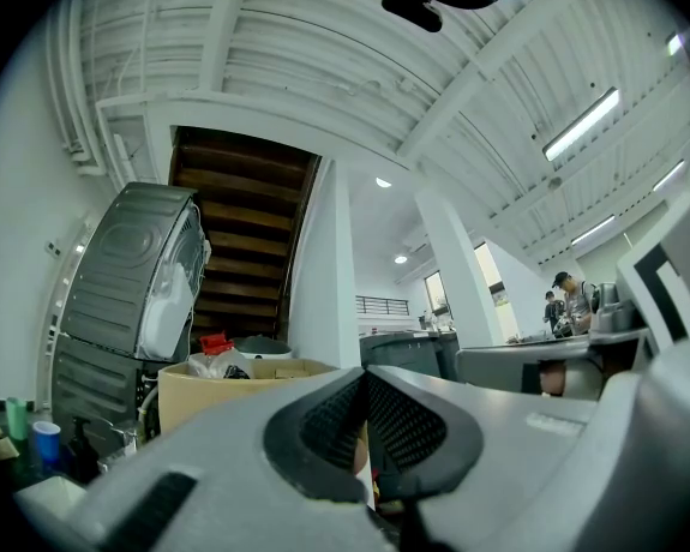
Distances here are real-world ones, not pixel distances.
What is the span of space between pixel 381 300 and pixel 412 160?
5897 mm

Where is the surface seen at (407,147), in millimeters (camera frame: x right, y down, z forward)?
(523, -1129, 1335)

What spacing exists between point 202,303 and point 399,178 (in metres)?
2.44

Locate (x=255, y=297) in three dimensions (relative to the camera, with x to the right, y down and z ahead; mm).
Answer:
(-997, 228, 1907)

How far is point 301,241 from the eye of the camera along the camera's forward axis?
1938 millimetres

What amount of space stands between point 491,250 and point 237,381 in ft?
22.96

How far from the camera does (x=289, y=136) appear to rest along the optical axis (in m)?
1.11

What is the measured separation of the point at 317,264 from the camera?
1234 millimetres

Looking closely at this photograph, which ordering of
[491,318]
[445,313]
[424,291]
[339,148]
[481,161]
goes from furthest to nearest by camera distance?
[424,291] > [445,313] > [481,161] > [339,148] > [491,318]

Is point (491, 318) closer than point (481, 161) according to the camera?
Yes

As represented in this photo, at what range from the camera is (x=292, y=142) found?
115.6 centimetres

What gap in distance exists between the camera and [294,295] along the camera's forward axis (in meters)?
2.04

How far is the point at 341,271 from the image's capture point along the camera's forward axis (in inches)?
34.71

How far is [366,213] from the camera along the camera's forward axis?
4997mm

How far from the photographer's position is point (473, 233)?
482.0 centimetres

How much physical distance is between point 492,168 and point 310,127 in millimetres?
1916

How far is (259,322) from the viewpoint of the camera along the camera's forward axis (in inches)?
85.18

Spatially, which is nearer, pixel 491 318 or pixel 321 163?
pixel 491 318

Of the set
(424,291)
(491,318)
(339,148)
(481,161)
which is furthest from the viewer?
(424,291)

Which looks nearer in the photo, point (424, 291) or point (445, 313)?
point (445, 313)

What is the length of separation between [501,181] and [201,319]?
400.0 cm

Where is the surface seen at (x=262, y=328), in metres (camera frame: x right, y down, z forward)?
(-1.056, 0.656, 2.164)

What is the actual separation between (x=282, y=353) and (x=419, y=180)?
1.84 metres
